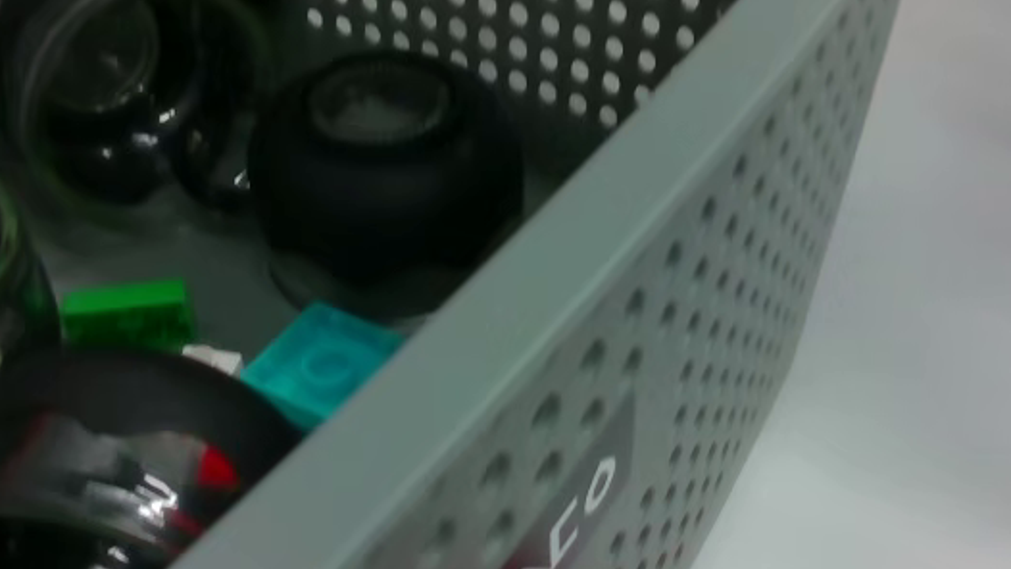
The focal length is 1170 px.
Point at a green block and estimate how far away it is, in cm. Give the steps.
Location: (127, 310)
Opposite edges: (62, 323), (193, 315)
Size in pixels = √((193 − 62)² + (323 − 315)²) = 131 px
Actual size ≈ 3.3 cm
Distance from the camera = focal length × actual size ÷ size in pixels = 1170 × 3.3 ÷ 131 = 29.5 cm
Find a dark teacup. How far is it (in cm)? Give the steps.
Location: (381, 168)
Opposite edges: (375, 54), (402, 324)
Size in pixels = √((402 − 375)² + (324 − 54)²) = 271 px
Actual size ≈ 7.4 cm
Distance from the camera = focal length × actual size ÷ size in pixels = 1170 × 7.4 ÷ 271 = 31.9 cm
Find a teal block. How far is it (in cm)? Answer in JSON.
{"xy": [318, 368], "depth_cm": 29.4}
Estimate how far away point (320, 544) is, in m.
0.09
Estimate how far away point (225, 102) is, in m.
0.35
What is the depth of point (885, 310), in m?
0.32
